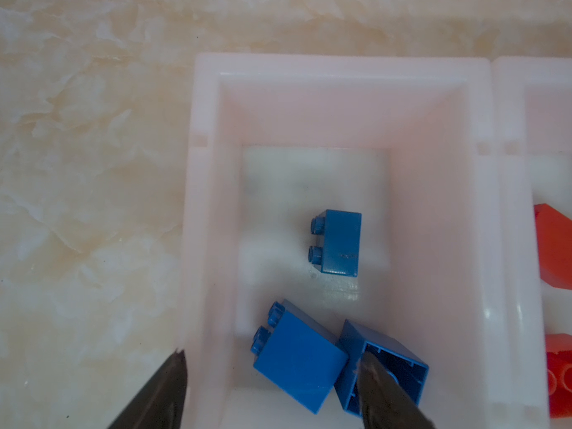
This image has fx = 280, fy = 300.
> is the blue plastic brick at (301,360) on the right or left of the robot hand in this shot?
right
> To head to the blue lego at (334,226), should the blue plastic brick at (301,360) move down or up in the image?
up
> Is the blue lego at (334,226) on the left-hand side of the gripper? (Y/N)
N
